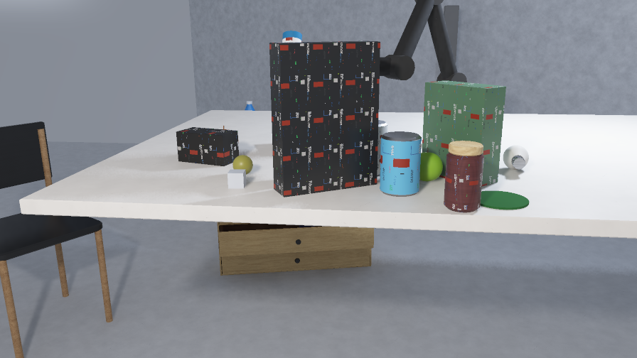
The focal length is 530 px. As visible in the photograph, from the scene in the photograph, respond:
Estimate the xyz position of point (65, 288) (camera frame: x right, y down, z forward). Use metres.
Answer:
(-1.215, 0.528, 2.571)

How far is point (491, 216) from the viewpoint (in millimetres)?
885

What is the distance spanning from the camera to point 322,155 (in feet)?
3.280

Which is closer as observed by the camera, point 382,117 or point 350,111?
point 350,111

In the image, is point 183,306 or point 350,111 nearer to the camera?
point 350,111

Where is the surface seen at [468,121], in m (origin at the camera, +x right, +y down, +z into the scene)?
(0.289, -0.112, 1.029)

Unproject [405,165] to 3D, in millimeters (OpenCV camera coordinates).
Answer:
(158, -25, 967)

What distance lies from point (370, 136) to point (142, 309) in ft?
5.998

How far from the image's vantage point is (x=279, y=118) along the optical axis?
959 millimetres

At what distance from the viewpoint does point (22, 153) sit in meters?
2.323

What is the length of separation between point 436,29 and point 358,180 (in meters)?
0.492

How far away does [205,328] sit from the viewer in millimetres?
2301

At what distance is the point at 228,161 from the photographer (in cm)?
122.7

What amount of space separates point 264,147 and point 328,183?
426mm

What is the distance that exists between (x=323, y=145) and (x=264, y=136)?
1.877ft

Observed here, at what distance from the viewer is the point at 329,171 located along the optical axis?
101.4cm

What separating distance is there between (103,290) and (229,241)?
61.6 centimetres

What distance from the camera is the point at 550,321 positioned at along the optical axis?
233.6cm

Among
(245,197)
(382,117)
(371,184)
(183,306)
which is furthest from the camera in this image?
(183,306)

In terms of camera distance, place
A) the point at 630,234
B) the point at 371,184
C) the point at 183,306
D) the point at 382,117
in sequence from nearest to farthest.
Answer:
the point at 630,234 < the point at 371,184 < the point at 382,117 < the point at 183,306

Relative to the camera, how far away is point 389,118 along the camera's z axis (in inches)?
72.22

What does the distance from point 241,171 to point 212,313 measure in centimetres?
154.1

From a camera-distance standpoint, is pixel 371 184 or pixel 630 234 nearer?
pixel 630 234
